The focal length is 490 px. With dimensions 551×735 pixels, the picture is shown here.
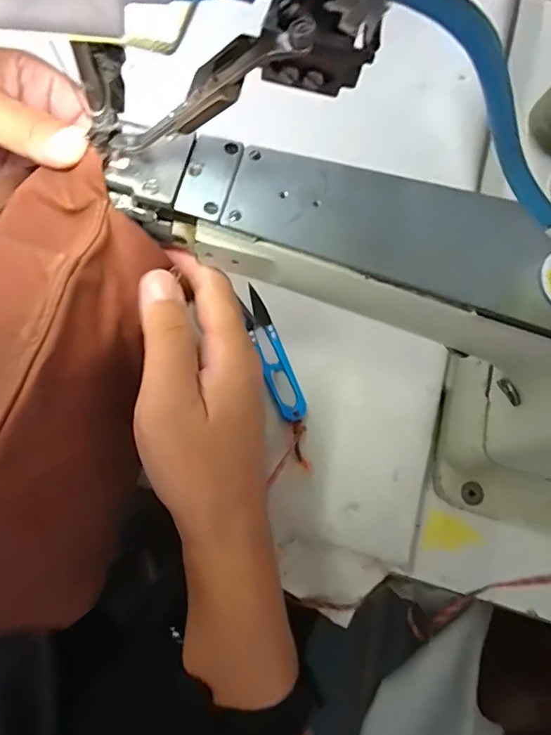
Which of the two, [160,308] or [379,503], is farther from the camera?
[379,503]

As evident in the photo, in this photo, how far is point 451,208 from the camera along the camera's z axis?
23.1cm

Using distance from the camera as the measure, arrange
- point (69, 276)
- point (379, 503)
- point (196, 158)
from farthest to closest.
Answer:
1. point (379, 503)
2. point (196, 158)
3. point (69, 276)

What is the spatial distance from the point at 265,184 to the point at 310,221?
27 millimetres

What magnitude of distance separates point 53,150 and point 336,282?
0.141 m

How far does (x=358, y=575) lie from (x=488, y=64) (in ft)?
0.966

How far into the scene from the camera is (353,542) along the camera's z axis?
12.60 inches

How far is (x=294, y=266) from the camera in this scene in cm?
22.7

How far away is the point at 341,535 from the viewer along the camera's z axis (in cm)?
31.9

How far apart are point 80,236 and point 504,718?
0.479 m

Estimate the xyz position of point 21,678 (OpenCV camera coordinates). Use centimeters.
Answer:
(-20.6, 25.1, 38.1)

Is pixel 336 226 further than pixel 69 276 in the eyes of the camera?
Yes

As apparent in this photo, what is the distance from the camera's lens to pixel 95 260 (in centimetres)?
21.3

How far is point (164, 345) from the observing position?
214 mm

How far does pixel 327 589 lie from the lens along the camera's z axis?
34.0cm

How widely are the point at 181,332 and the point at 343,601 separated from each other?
230mm

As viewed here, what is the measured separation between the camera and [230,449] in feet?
0.716

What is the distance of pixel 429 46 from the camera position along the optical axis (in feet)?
1.328

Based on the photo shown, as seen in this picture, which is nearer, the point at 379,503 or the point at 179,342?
the point at 179,342

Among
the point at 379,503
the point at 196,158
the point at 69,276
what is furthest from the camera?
the point at 379,503

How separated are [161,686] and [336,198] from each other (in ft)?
1.386

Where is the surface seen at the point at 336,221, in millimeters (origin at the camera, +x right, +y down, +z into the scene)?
(26, -66, 226)

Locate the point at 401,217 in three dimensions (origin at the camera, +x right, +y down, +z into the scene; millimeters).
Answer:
(56, -68, 230)
